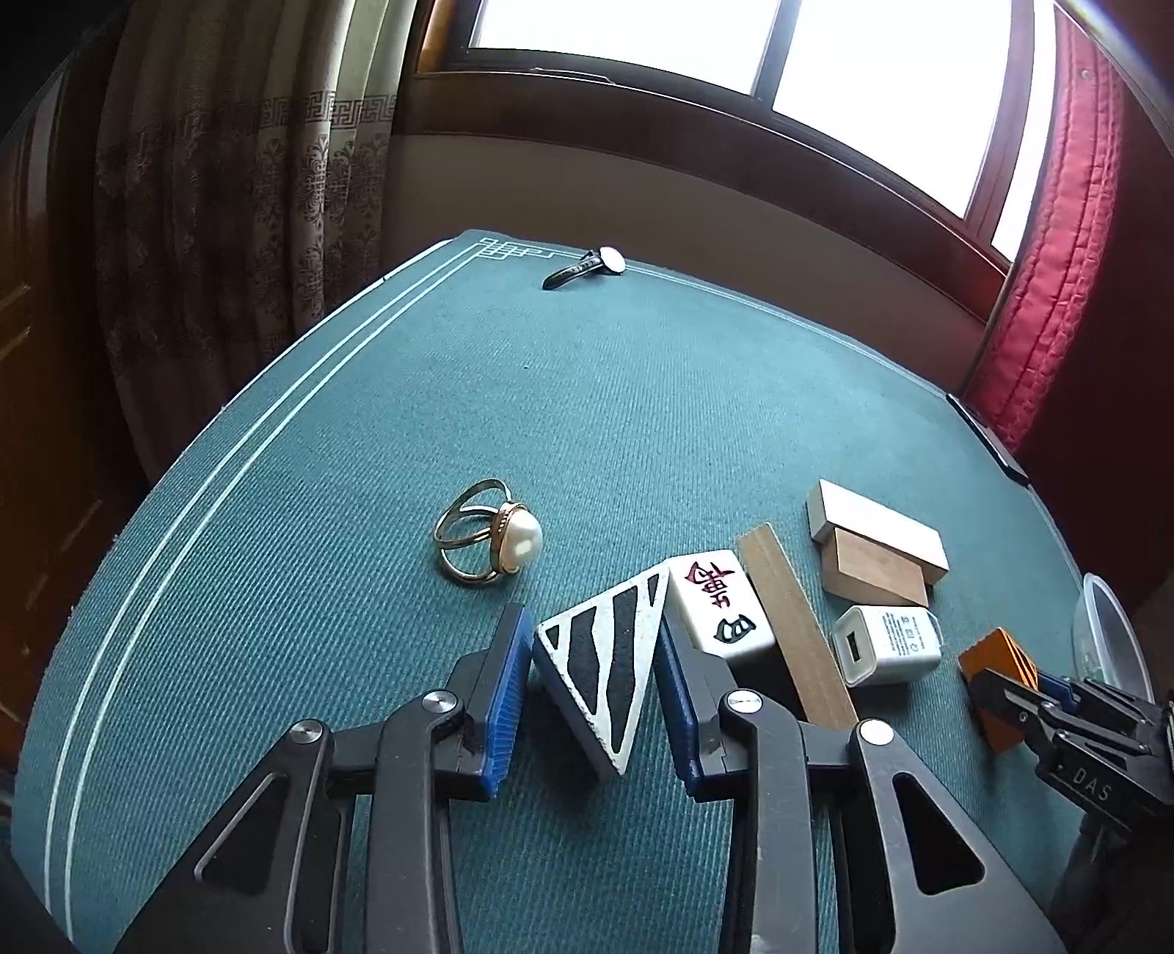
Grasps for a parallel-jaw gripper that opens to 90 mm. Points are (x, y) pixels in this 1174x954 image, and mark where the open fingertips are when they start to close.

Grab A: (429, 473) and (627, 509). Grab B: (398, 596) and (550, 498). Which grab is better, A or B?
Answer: B

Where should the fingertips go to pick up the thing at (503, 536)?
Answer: [[402, 538], [566, 545]]

